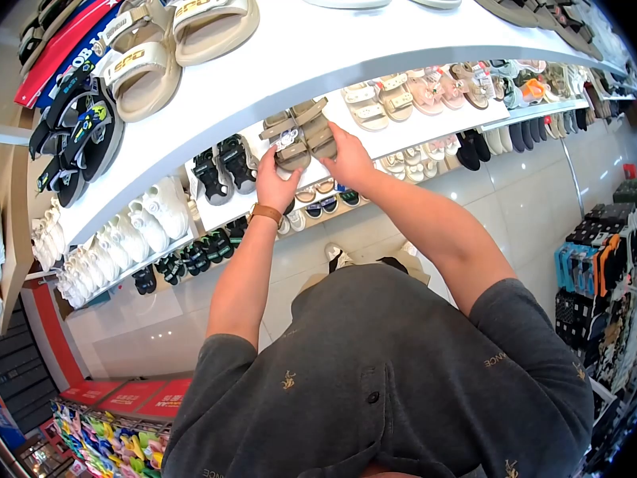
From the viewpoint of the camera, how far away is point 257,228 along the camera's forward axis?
0.439 meters

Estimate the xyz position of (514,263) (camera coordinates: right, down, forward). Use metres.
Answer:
(1.522, 0.179, 1.438)

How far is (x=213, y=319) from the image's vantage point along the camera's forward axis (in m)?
0.343

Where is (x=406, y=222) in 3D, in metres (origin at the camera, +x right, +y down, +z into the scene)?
(0.133, -0.025, 0.353)

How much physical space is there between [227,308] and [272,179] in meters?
0.266

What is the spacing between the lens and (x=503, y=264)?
228mm

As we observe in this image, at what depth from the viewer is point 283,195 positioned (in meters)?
0.481

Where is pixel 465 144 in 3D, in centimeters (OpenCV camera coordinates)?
(74.7, -47.6, 100.4)

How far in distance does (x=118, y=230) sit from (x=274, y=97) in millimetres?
675

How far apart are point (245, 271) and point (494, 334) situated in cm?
35.9

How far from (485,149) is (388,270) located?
1.089 meters

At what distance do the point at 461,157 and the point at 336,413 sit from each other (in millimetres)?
1277

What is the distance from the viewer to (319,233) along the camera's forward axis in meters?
1.542

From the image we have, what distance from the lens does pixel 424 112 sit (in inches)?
20.97

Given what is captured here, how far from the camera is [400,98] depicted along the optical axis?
49.6 cm

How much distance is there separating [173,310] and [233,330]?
66.48 inches

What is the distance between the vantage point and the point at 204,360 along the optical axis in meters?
0.268

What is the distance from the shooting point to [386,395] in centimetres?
17.1
